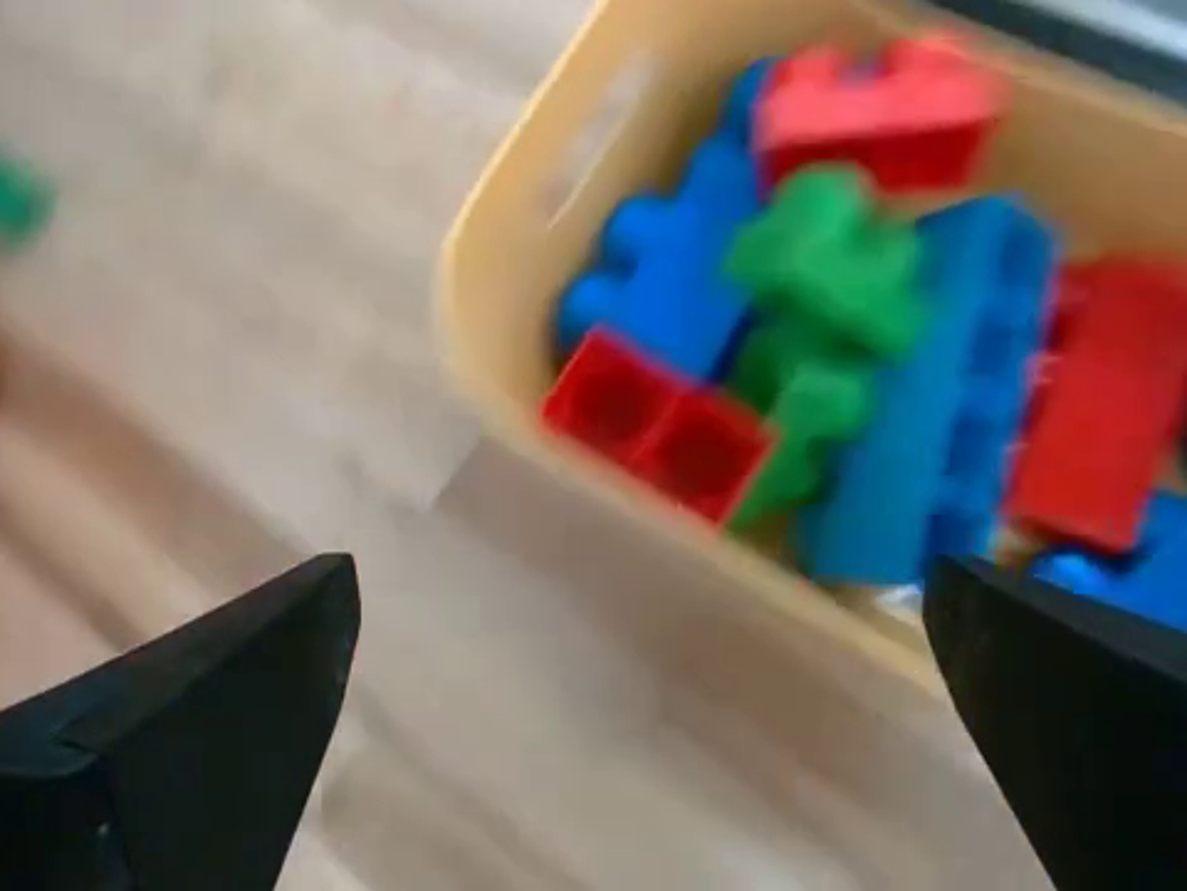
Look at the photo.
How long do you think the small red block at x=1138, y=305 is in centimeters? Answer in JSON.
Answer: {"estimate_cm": 9.6}
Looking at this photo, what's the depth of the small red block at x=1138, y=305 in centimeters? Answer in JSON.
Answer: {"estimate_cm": 26.0}
